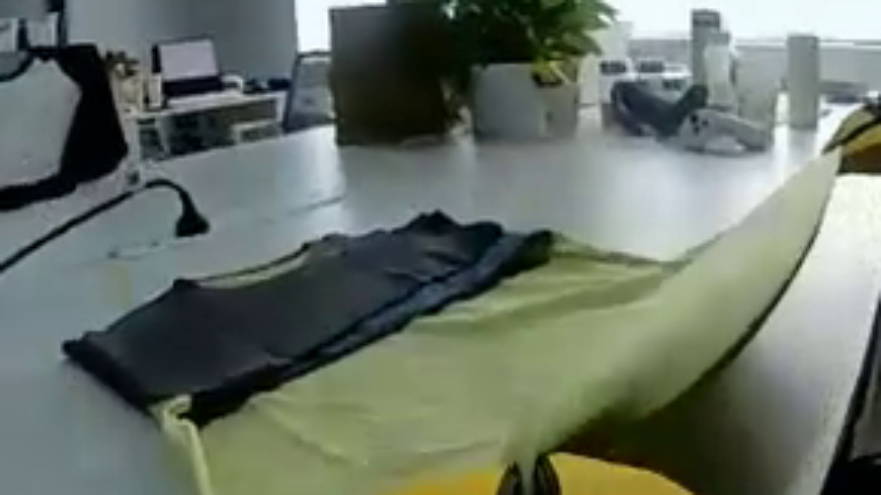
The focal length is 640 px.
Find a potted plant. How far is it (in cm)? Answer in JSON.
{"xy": [524, 13], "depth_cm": 106.1}
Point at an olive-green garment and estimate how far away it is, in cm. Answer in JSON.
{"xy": [314, 457], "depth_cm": 23.8}
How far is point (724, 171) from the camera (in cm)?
77.0
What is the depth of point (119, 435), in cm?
24.0
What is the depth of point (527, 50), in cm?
109.2
